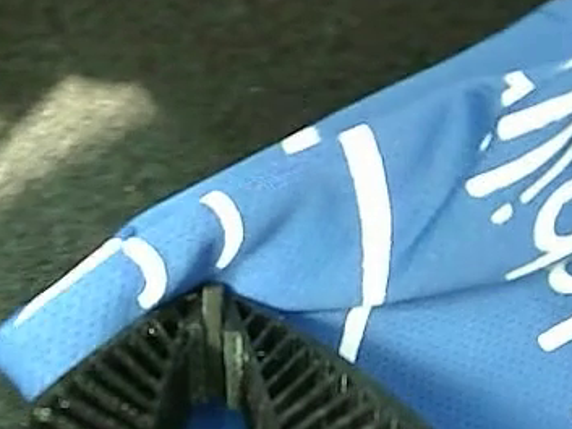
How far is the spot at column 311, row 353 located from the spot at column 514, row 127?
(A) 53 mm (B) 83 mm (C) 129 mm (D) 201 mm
A
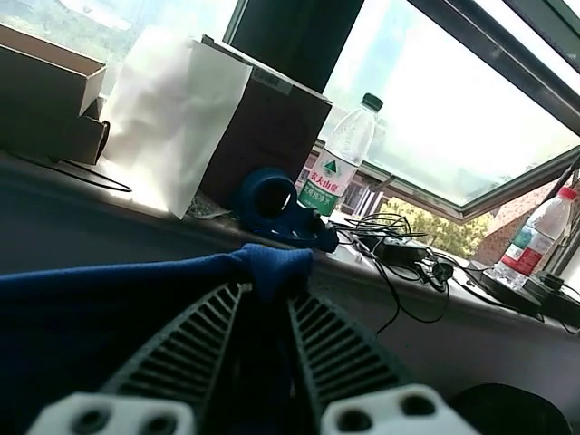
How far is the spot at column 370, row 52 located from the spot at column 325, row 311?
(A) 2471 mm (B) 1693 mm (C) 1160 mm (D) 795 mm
D
